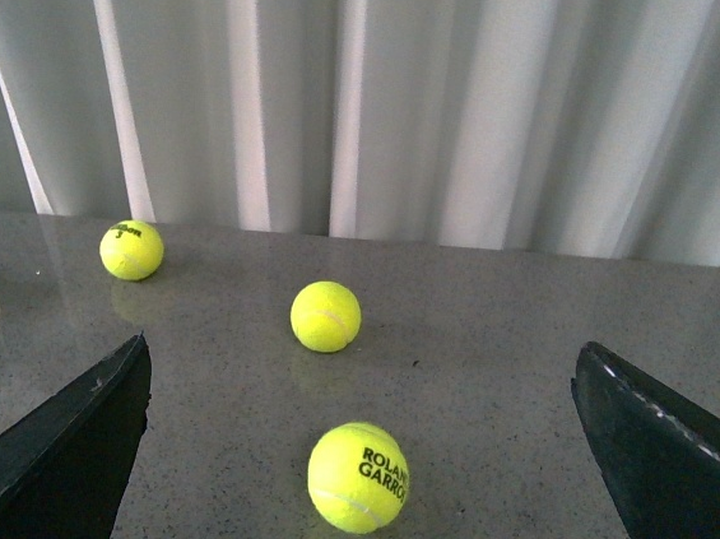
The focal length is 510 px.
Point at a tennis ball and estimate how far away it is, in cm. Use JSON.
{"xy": [358, 469], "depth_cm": 31.0}
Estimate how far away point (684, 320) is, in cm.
55.0
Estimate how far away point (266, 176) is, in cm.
64.9
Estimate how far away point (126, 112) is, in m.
0.613
